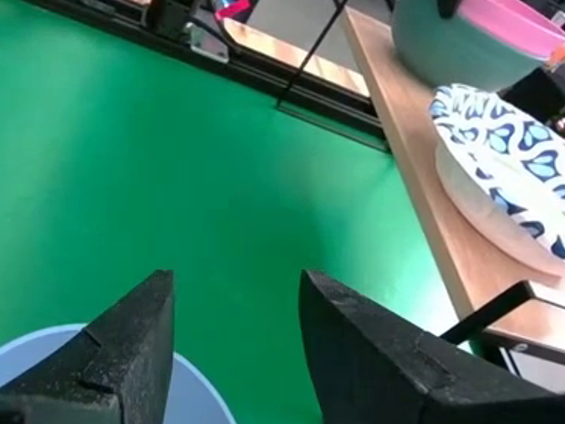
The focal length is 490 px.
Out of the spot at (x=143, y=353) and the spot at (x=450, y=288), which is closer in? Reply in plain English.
That's the spot at (x=143, y=353).
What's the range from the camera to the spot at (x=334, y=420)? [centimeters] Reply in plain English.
I'd estimate 9.1 centimeters.
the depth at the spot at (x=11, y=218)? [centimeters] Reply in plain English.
About 33.6 centimeters.
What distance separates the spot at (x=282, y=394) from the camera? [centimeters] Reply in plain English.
Roughly 36.3 centimeters from the viewpoint.
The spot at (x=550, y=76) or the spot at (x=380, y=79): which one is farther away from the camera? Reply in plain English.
I think the spot at (x=550, y=76).
